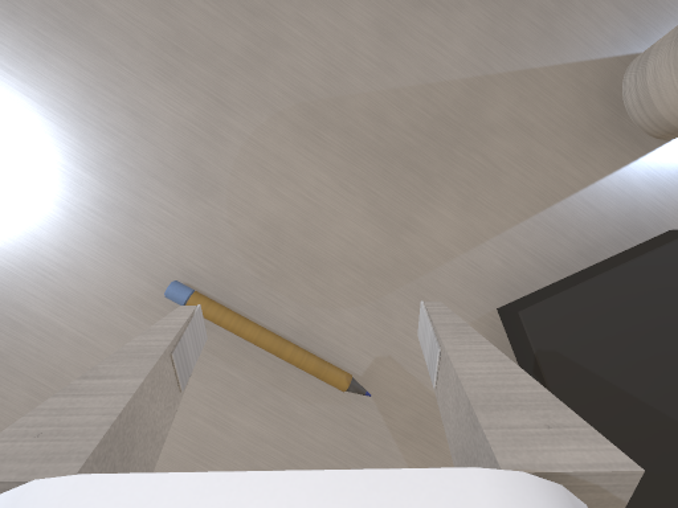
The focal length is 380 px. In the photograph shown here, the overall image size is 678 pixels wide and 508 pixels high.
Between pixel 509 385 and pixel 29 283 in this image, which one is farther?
pixel 29 283

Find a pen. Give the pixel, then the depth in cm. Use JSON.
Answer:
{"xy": [265, 339], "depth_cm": 19.8}

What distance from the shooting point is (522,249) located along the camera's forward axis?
0.772 feet

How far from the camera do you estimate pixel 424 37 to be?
9.16 inches

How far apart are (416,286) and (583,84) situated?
0.174 m

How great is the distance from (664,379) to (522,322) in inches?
3.72

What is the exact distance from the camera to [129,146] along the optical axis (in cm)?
20.2

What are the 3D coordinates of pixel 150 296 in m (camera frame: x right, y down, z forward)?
(-0.098, 0.022, 0.200)

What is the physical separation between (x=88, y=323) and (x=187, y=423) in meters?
0.072

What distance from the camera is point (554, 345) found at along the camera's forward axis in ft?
0.690

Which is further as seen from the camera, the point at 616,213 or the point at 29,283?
the point at 616,213

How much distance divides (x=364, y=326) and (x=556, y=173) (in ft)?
0.510

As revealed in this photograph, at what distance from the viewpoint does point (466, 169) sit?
23.2 centimetres

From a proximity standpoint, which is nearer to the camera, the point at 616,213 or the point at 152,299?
the point at 152,299

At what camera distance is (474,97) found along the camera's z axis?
0.774ft

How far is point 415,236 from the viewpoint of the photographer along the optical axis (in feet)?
0.737

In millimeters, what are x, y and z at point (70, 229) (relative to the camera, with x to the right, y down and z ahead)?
(-137, -13, 196)

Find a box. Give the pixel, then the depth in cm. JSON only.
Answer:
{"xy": [613, 355], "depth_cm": 21.6}

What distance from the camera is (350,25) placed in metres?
0.226
